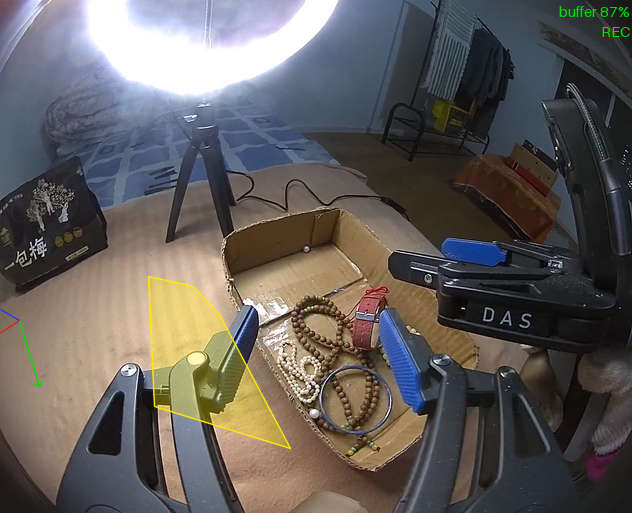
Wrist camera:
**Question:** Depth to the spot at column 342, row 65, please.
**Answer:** 1.384 m.

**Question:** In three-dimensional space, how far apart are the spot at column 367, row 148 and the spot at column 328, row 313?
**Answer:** 1.638 m.

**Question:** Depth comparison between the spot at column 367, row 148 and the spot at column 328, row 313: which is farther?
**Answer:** The spot at column 367, row 148.

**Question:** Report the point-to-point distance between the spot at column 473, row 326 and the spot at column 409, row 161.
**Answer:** 1.796 m.

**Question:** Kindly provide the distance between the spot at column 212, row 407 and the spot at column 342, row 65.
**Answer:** 1.920 m.

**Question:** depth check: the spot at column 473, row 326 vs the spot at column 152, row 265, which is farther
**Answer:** The spot at column 152, row 265.

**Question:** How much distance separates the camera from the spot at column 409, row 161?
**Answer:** 1.620 m.

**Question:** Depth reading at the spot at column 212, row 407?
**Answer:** 0.061 m.

